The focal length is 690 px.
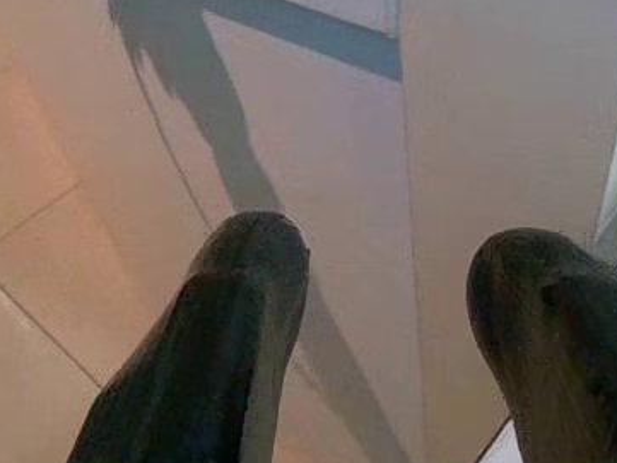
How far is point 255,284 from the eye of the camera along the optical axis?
3.05 inches

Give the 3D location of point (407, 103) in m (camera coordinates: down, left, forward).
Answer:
(-0.055, -0.042, 0.291)

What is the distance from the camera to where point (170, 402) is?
62 mm

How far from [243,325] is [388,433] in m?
0.581

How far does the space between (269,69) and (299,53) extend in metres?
0.037

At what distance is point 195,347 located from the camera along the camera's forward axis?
6.7 cm

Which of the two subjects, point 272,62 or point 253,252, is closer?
point 253,252

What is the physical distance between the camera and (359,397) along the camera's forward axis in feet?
2.030

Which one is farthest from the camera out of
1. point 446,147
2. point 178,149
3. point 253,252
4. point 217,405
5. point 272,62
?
point 178,149

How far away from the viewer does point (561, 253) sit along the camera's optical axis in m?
0.085

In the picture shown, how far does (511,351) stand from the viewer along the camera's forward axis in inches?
3.52

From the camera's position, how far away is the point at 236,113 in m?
0.437

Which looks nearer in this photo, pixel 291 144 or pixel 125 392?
pixel 125 392

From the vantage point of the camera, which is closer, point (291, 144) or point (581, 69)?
point (581, 69)

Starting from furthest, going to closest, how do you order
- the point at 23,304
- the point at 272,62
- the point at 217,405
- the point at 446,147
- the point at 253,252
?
the point at 23,304
the point at 272,62
the point at 446,147
the point at 253,252
the point at 217,405

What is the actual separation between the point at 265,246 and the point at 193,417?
32mm

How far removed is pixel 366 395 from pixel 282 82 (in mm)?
325

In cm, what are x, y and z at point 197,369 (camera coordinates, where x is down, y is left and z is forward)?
(1.3, 1.0, 6.5)

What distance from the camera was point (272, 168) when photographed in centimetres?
44.9

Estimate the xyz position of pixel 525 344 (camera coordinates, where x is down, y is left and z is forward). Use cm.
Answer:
(1.4, -2.6, 8.4)

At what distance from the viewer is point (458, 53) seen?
249 mm

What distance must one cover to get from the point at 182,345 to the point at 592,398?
0.130 feet

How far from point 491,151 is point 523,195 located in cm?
2.2
